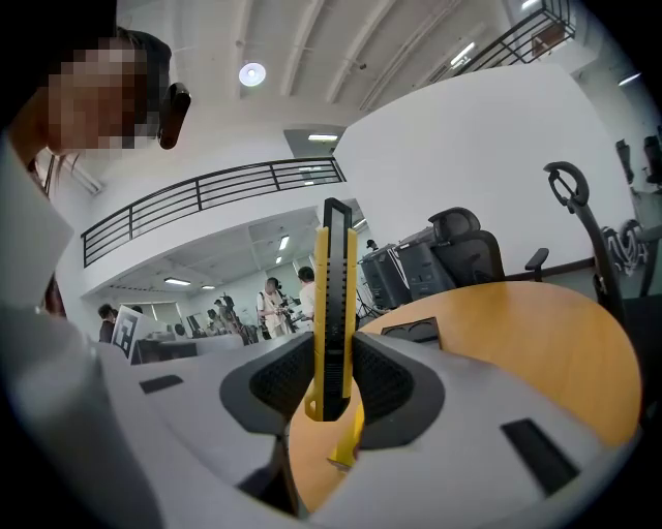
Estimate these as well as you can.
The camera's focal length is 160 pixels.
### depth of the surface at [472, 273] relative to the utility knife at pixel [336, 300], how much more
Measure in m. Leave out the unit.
0.65

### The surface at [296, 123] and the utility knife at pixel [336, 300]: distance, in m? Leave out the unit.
5.30

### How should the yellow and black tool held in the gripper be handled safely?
Grip its handle and keep any blade retracted.

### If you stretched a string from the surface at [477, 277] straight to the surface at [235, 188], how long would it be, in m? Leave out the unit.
3.84

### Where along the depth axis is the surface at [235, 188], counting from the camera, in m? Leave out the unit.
2.75

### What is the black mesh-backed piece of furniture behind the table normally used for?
Sitting on

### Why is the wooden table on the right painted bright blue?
The table isn't blue; it has a light orange-brown wood colour.

